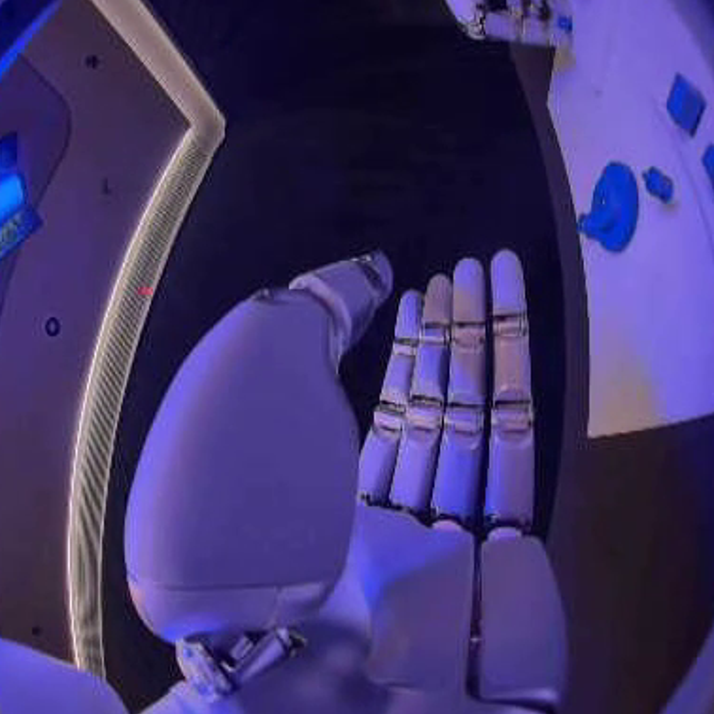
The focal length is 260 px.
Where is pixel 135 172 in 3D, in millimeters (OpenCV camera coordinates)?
(-1189, -812, 907)

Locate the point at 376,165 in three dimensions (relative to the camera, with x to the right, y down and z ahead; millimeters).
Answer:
(80, -560, 831)

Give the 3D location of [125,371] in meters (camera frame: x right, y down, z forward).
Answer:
(-1.160, 0.061, 0.950)

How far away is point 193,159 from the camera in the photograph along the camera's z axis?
1154 mm

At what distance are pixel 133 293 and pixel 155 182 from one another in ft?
1.763

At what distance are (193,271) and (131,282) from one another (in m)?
0.390

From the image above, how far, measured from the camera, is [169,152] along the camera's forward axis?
104.8 cm

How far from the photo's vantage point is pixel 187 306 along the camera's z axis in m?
0.972

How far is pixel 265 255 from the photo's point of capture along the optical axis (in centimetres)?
89.2

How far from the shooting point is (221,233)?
1.008 m

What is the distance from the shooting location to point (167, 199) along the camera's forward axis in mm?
1068

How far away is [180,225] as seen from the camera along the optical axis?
1.153m

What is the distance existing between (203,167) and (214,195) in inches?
12.54

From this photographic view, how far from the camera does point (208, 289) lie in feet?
3.121

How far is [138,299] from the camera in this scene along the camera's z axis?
1.000 metres

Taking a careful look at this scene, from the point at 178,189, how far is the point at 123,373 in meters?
0.876
